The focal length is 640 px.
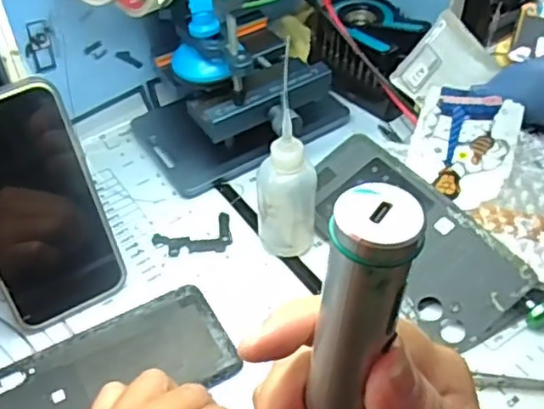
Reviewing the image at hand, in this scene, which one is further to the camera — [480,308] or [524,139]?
[524,139]

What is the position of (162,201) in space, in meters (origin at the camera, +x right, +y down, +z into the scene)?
(-0.082, -0.003, 0.473)

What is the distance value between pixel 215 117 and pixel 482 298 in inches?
8.10

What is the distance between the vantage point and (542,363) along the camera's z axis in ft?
1.256

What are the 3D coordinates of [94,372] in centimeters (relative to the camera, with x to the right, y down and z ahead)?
(-10.8, 10.2, 38.0)

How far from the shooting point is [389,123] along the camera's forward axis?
20.79 inches

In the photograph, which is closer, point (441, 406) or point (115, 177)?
point (441, 406)

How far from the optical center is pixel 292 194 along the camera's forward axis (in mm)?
408

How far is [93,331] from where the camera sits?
1.323 feet

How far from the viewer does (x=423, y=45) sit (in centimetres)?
52.1

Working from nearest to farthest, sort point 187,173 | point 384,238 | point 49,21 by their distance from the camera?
point 384,238 → point 49,21 → point 187,173

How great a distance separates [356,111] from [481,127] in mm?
111

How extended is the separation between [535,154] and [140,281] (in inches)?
11.47

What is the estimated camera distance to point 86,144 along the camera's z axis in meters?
0.514

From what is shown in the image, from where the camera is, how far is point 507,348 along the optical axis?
391 mm

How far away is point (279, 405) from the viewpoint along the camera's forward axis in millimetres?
232

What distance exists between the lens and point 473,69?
0.537 m

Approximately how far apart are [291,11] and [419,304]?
0.962ft

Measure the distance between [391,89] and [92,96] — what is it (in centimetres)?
23.5

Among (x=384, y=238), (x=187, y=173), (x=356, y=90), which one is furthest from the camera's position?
(x=356, y=90)

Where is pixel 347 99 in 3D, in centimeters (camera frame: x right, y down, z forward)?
(6.3, -8.8, 54.8)

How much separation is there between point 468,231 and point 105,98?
0.292 meters

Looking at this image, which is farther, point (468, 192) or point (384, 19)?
point (384, 19)
